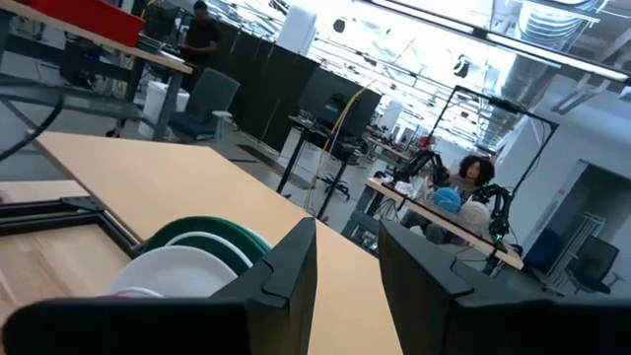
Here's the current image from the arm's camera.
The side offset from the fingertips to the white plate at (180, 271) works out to 18.6 cm to the left.
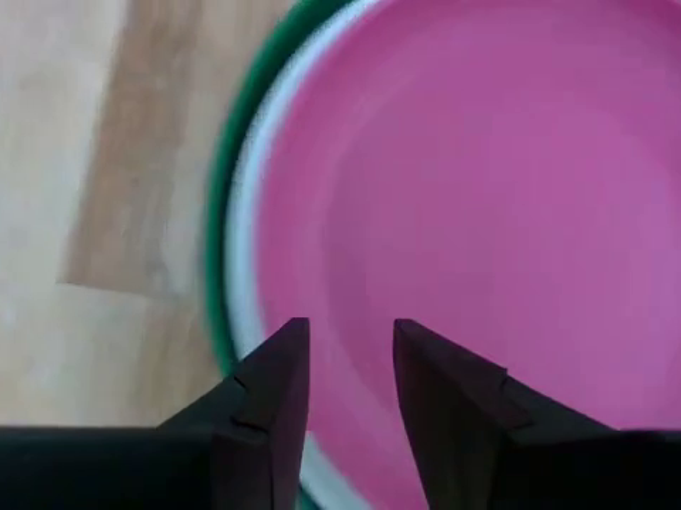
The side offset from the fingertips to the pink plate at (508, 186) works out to 6.6 cm to the right.
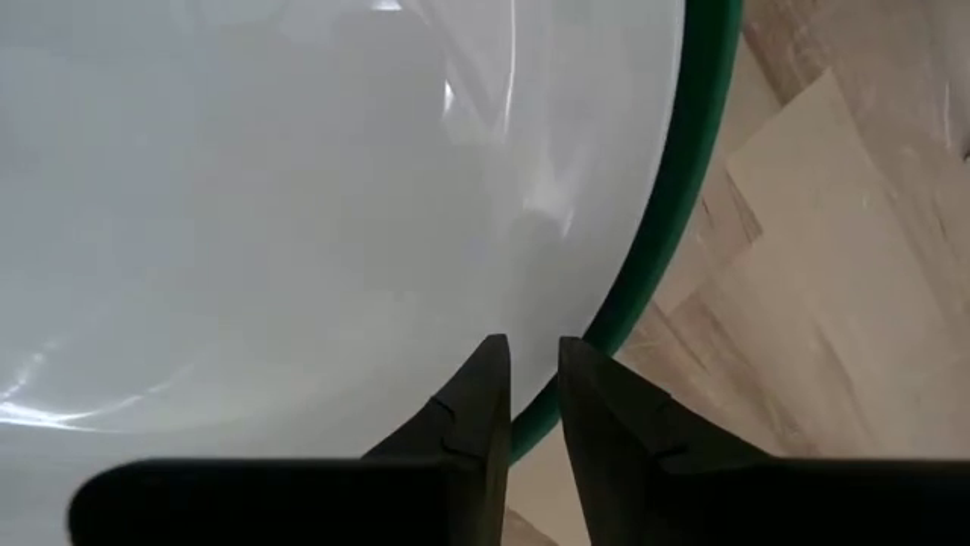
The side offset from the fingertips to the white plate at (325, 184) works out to 5.4 cm to the left.
